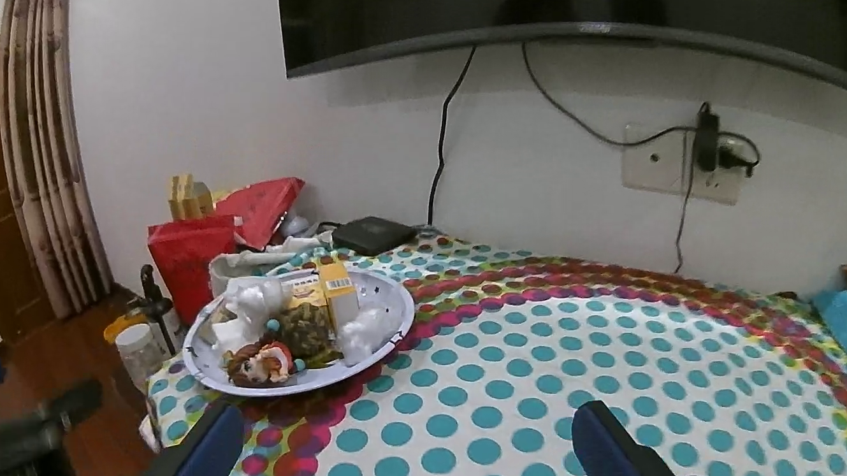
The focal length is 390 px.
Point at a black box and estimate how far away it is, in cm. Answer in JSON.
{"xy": [375, 231], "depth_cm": 64.5}
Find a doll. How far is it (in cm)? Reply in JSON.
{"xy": [260, 362], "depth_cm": 32.3}
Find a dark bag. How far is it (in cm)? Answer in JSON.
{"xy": [308, 330], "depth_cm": 36.5}
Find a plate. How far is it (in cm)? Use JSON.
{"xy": [400, 304], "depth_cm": 43.2}
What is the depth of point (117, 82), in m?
1.12
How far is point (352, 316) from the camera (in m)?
0.41
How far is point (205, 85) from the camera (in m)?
0.83
